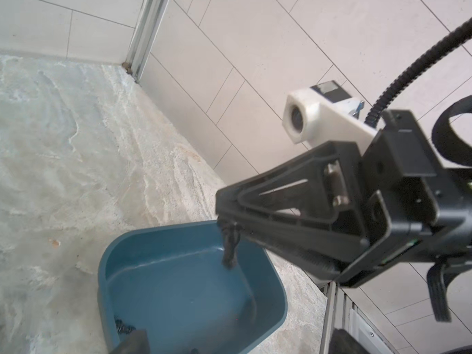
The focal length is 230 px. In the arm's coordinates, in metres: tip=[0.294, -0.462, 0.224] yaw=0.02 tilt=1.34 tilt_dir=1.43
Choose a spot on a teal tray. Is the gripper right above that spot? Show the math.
Teal tray: at (177, 292)
Spot straight below the gripper: below the picture
Error right in the picture ≈ 0.044 m
Error up in the picture ≈ 0.127 m
Picture right, in the arm's axes = (cos(yaw), sin(yaw)) = (cos(0.02), sin(0.02)) = (1.000, 0.020)
Picture up, in the arm's axes = (-sin(yaw), cos(yaw)) = (-0.020, 1.000)
Move = error right × picture right + error up × picture up = 0.044 × (1.000, 0.020) + 0.127 × (-0.020, 1.000) = (0.041, 0.128) m
Goal = tip + move = (0.294, -0.462) + (0.041, 0.128) = (0.335, -0.334) m
Distance to move = √(0.041² + 0.128²) = 0.134 m
Lined up (within 0.02 m)? 0.134 ≥ 0.02, so no
